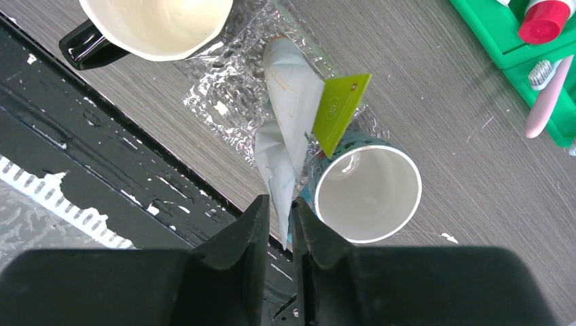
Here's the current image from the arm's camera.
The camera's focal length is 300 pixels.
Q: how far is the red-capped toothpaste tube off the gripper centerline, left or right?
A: The lateral shift required before the jaws line up with the red-capped toothpaste tube is 8.0 inches right.
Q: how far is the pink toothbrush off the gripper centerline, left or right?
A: The lateral shift required before the jaws line up with the pink toothbrush is 8.7 inches right.
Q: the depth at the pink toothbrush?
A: The camera is separated from the pink toothbrush by 9.6 inches.
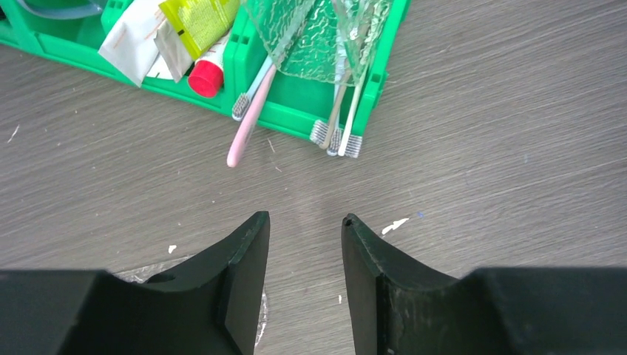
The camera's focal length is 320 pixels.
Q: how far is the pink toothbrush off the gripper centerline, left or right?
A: The lateral shift required before the jaws line up with the pink toothbrush is 1.8 inches left.
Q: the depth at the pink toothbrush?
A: The camera is separated from the pink toothbrush by 10.6 inches.
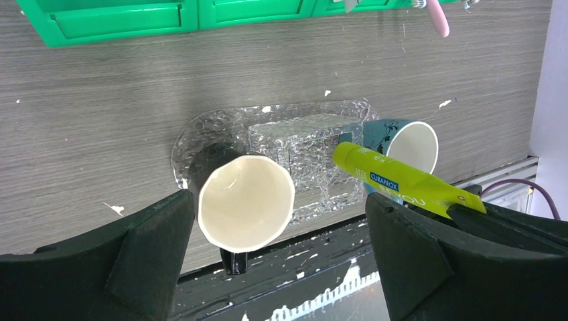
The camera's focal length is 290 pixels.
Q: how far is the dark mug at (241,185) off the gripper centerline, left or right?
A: The lateral shift required before the jaws line up with the dark mug at (241,185) is 1.4 inches left.
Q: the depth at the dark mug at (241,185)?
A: The camera is separated from the dark mug at (241,185) by 10.1 inches.
